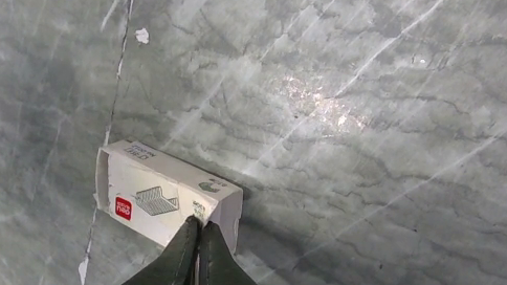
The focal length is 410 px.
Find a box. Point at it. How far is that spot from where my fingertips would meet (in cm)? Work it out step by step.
Where the fingertips would meet: at (201, 232), depth ≈ 14.9 cm
Box: at (149, 189), depth ≈ 15.5 cm
Forward = object depth − fingertip depth = 15.5 − 14.9 = 0.6 cm
Right of the fingertips ≈ -2.0 cm
Down from the fingertips ≈ -1.5 cm
Straight-line distance = √(forward² + right² + down²) = √(0.6² + (-2.0)² + (-1.5)²) = 2.6 cm
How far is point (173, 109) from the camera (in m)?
0.156
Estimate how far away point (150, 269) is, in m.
0.098
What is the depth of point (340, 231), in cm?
13.1
